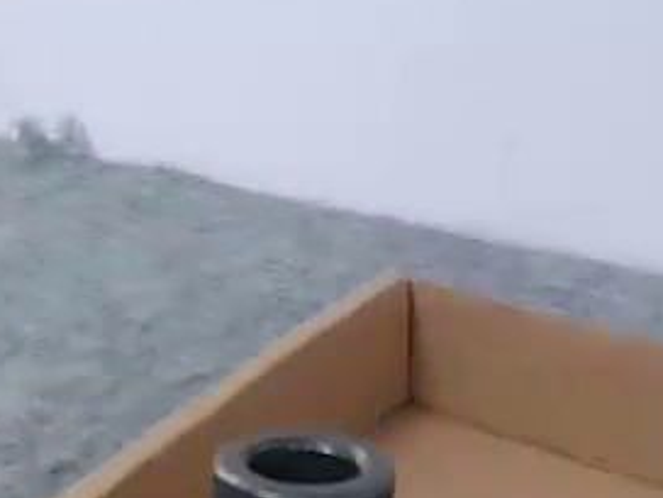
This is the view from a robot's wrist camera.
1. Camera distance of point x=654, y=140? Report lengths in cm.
Around 42.4 cm.
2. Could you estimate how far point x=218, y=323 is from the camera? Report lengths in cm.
Roughly 37.1 cm from the viewpoint.
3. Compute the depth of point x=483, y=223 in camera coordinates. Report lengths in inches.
Roughly 18.3 in.
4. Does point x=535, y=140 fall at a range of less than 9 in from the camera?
nope
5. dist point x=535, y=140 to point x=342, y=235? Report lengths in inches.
Around 3.4 in, point to point.
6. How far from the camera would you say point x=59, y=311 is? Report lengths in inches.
Roughly 14.8 in from the viewpoint.
